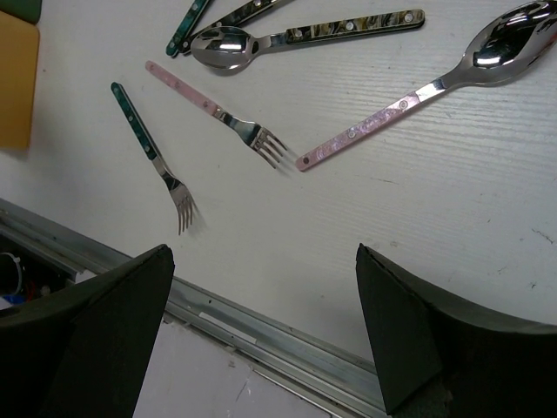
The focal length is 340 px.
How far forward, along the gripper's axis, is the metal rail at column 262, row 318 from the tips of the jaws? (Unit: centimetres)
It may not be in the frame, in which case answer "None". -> 5.7
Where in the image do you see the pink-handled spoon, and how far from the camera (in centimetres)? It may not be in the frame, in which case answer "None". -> column 409, row 99, 26.5 centimeters
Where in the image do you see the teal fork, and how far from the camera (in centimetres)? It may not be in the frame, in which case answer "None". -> column 149, row 148, 38.7 centimeters
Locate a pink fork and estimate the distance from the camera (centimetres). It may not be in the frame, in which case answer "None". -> column 218, row 114, 34.8 centimeters
